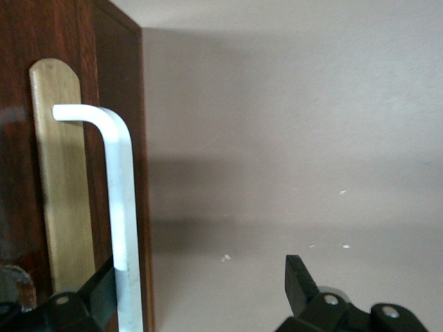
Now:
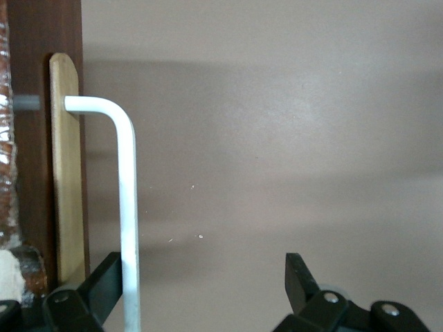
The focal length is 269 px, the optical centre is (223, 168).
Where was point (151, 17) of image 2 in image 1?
out of view
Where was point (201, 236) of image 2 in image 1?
[347, 245]
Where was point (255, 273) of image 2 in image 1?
[407, 294]
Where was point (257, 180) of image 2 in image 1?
[424, 189]
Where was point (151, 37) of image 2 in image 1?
[312, 19]
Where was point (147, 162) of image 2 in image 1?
[296, 161]
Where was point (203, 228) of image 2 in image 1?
[351, 237]
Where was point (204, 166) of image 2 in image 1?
[360, 169]
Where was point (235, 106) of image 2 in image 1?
[408, 100]
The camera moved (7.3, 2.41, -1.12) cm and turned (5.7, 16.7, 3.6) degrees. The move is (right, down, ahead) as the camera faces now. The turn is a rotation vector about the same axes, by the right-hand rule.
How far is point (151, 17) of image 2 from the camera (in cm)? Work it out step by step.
Same point in image 1: out of view, so can't triangulate
Estimated depth ≈ 27.5 cm
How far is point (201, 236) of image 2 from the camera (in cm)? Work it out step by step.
Same point in image 1: (347, 245)
Lens distortion: small
Without the rotation = (347, 245) rotated by (-5.7, -16.7, -3.6) degrees = (268, 262)
Disparity in x = 268 - 201 = 67 px
Pixels from centre = 268 - 223 = 45 px
Depth = (focal length · move right - pixels from centre · move ahead) / disparity = (269 · 7.3 - 45 · (-1.12)) / 67 = (1963.7 - (-50.4)) / 67 = 2014.1 / 67 = 30.1 cm
